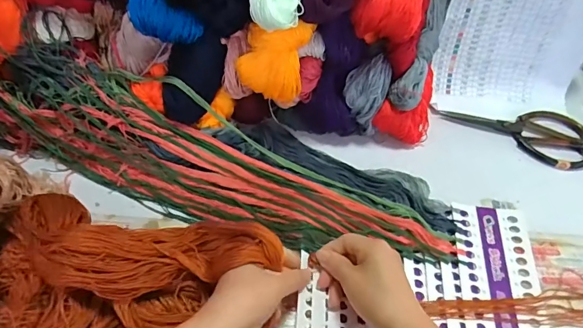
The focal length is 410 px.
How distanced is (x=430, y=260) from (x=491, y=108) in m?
0.306

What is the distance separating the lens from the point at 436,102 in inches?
23.85

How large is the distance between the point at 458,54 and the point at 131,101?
46.8 cm

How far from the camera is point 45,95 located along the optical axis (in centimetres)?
51.5

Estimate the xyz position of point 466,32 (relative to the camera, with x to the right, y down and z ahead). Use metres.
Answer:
(0.254, -0.191, 0.599)

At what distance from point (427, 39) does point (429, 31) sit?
0.48 inches

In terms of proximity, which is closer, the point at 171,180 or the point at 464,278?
the point at 464,278

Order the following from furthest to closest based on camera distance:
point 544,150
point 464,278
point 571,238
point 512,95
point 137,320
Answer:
point 512,95 > point 544,150 > point 571,238 > point 464,278 > point 137,320

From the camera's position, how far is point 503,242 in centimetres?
47.9

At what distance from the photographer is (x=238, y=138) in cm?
53.3

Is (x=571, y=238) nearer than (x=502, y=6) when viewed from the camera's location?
Yes

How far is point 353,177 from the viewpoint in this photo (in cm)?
51.3

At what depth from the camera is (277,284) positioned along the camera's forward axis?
0.369 metres

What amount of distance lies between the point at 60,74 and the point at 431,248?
1.618 feet

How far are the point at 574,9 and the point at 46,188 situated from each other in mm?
721

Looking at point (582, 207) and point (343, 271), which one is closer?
point (343, 271)

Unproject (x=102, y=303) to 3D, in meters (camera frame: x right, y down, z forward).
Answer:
(-0.182, 0.135, 0.398)

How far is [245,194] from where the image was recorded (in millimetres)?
492

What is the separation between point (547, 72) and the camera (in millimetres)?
613

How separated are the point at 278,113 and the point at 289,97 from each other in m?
0.079

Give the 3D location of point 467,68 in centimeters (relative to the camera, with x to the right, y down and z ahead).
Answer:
(26.5, -14.4, 62.2)

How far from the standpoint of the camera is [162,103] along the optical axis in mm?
525

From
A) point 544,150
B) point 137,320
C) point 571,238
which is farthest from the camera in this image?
point 544,150
